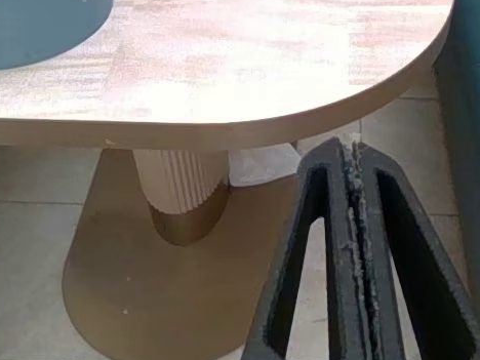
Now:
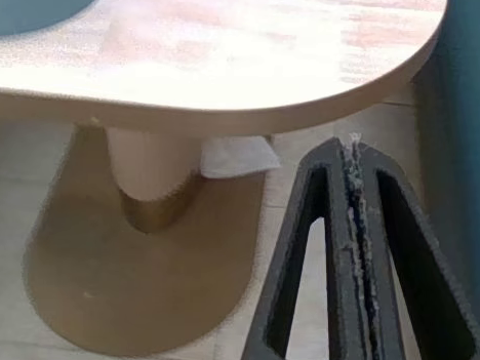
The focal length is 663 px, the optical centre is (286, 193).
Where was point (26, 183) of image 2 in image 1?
[58, 205]
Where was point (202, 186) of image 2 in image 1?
[230, 195]
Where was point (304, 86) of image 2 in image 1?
[313, 92]
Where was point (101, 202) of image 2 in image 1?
[132, 218]
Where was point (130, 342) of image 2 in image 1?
[170, 355]
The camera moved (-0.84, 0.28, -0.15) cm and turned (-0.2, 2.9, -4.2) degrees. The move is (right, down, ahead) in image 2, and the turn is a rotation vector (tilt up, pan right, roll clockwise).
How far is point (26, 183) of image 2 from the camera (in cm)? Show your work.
In image 1: (58, 205)
Lens distortion: small
With the camera's turn undone = (58, 205) rotated by (0.2, -2.9, 4.2) degrees = (20, 185)
Shift in x = 20 - 26 = -6 px, too small to triangulate
Estimated depth ≈ 122.2 cm
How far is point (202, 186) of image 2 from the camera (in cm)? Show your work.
In image 1: (230, 195)
Lens distortion: small
With the camera's turn undone = (230, 195) rotated by (0.2, -2.9, 4.2) degrees = (196, 187)
Shift in x = 196 - 202 = -6 px, too small to triangulate
Estimated depth ≈ 124.8 cm
